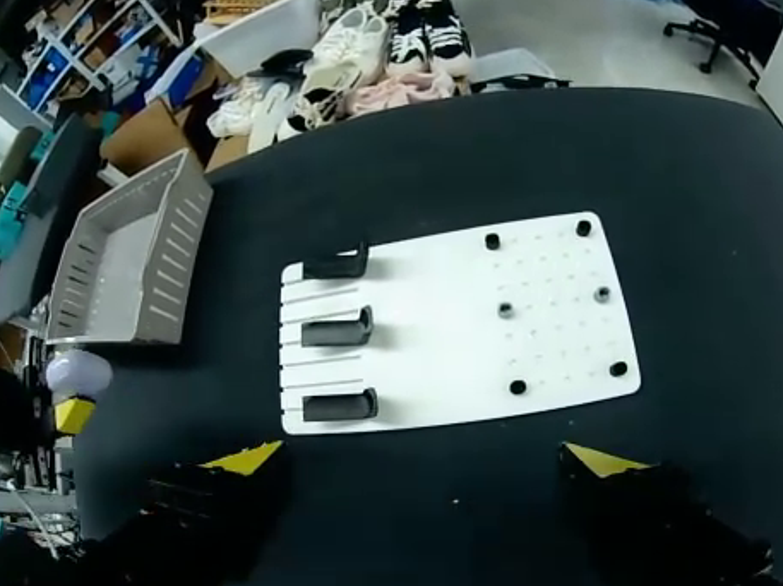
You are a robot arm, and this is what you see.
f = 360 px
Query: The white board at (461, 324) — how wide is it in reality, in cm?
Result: About 16.0 centimetres, judging by the image.
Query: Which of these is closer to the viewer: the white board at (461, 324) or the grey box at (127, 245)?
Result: Going with the white board.
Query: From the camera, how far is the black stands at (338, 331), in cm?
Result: Estimated at 27.9 centimetres.
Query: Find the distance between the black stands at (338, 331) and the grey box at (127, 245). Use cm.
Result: Best guess: 47.3 centimetres.
